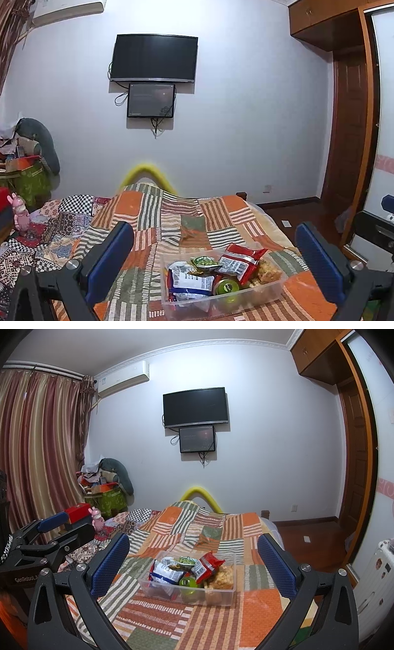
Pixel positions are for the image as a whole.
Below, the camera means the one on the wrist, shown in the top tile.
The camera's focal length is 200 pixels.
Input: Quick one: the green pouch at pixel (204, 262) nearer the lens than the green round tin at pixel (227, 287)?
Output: no
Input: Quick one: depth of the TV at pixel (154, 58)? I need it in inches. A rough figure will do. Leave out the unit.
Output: 57
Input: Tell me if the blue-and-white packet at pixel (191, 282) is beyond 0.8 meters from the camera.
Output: no
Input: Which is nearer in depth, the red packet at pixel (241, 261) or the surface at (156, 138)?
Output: red packet at pixel (241, 261)
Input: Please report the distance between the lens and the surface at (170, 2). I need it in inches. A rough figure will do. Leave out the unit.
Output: 55
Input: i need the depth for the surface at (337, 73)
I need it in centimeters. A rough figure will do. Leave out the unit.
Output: 176
